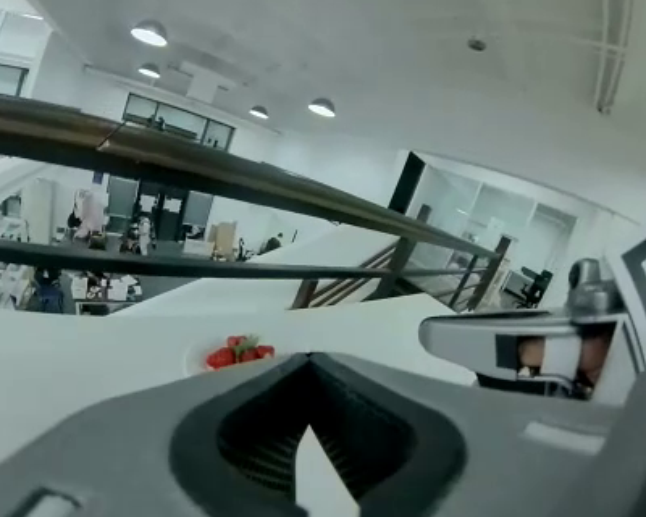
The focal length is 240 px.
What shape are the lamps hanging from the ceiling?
They are round, like shallow domes.
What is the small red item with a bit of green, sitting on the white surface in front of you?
It looks like a small pile of strawberries.
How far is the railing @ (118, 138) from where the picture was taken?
approximately 0.9 feet
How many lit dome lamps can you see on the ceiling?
Four lamps
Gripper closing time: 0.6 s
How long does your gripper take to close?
0.6 s
